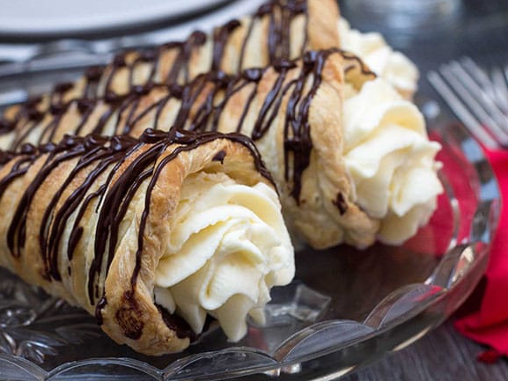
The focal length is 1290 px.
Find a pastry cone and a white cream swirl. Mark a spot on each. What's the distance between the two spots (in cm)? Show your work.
Pastry cone: at (274, 127), depth ≈ 32.6 cm
White cream swirl: at (224, 253), depth ≈ 29.7 cm
Difference in the image plane ≈ 3.2 cm
Depth difference = 32.6 - 29.7 = 2.9 cm
Total distance = sqrt(difference in the image plane^2 + depth difference^2) = sqrt(3.2^2 + 2.9^2) = 4.3 cm
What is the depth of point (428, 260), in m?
0.33
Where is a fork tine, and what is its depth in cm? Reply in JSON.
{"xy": [474, 105], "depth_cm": 44.2}
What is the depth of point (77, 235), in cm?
30.3
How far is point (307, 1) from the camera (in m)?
0.38
